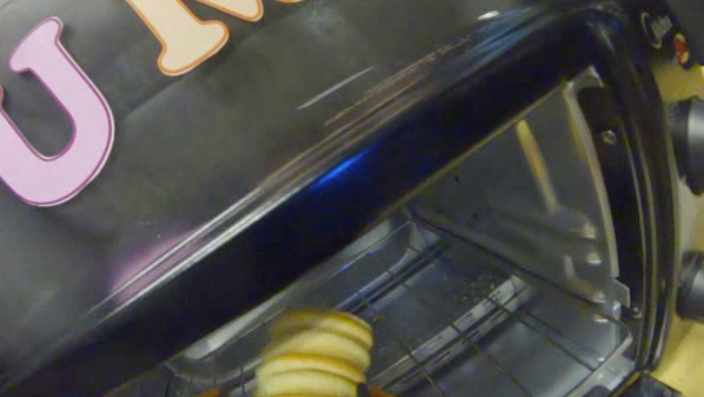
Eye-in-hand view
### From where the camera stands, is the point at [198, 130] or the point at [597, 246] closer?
The nearer one is the point at [597, 246].

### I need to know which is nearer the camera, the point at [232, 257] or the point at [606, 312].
The point at [232, 257], by the look of it.

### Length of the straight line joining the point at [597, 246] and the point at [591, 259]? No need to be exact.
Close to 1 centimeter.

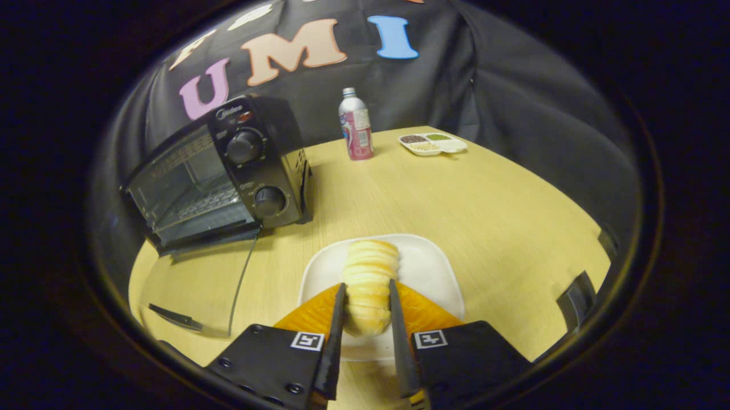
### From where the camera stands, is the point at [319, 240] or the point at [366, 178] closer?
The nearer one is the point at [319, 240].

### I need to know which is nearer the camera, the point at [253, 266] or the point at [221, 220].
The point at [253, 266], by the look of it.

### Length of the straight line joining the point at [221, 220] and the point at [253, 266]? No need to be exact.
Close to 12 centimeters.

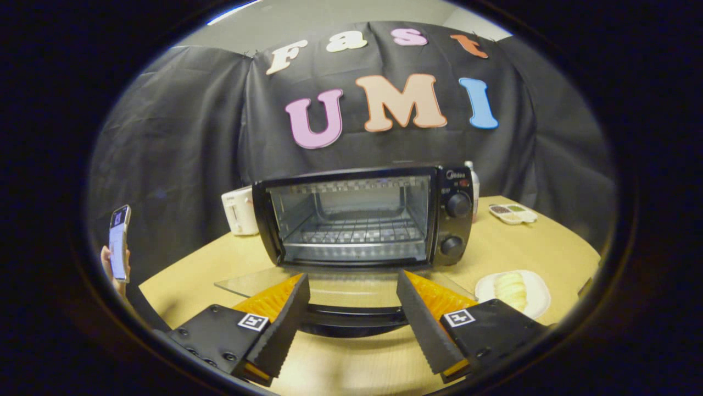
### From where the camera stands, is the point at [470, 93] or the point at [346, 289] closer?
The nearer one is the point at [346, 289].

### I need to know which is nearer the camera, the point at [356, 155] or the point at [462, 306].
The point at [462, 306], by the look of it.

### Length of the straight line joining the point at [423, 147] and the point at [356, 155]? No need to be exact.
Close to 29 centimeters.

